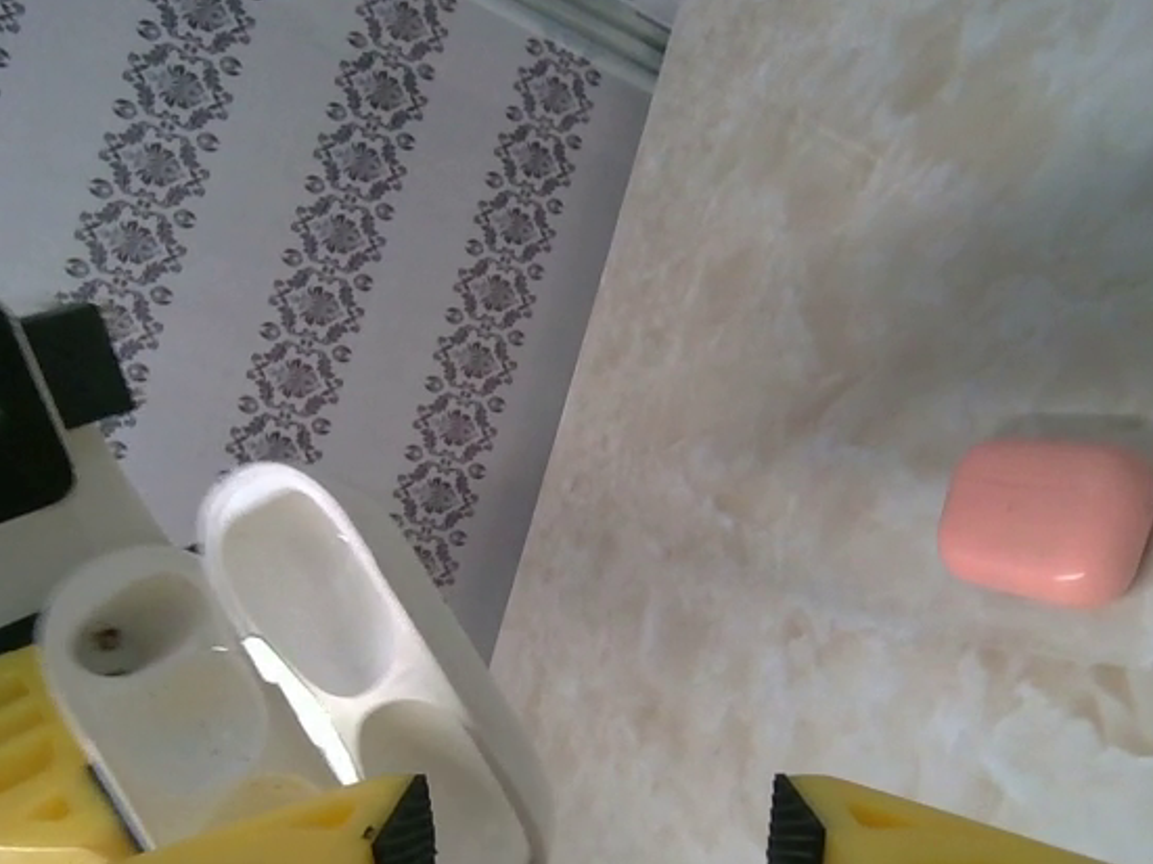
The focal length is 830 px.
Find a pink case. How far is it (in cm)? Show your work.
Pixel: (1049, 517)
Edge pixels: (1052, 432), (1052, 603)
Size in the image = 603 - 432 = 171 px
Actual size ≈ 4.7 cm
Distance from the camera = focal length · actual size / size in the image = 830 · 4.7 / 171 = 22.8 cm
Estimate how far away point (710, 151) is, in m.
0.534
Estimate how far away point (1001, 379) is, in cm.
26.8
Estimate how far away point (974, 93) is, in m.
0.316
